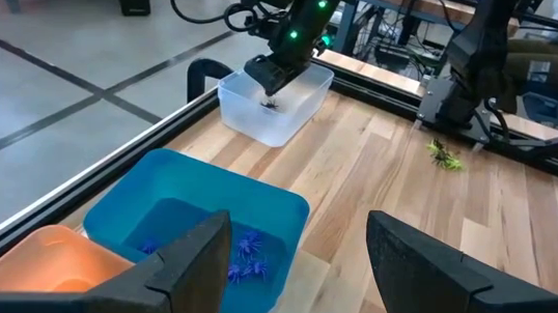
Query: Find the distance between the spot at [471, 28] and the camera. (Unit: inches) No need to be exact. Digits only.
Result: 21
Query: How far is it from the spot at [454, 257] over to the spot at [263, 307] in inches? No need to be exact. Digits only.
Result: 9
Query: Give the 3D distance separating the spot at [471, 28] and the spot at [388, 287]. (Unit: inches) No need to be exact. Digits only.
Result: 22
Query: depth of the spot at [18, 127]
(Unit: inches) No need to be exact. Digits only.
Result: 67
Query: What distance separates the spot at [454, 257] from the camera in inches? No need to be exact. Digits only.
Result: 3
Query: Distance from camera: which is greater, the spot at [388, 287] or the spot at [526, 190]?
Result: spot at [526, 190]
Query: Is the spot at [217, 40] farther from the camera than the spot at [263, 307], or is it the other way around?
Result: spot at [217, 40]
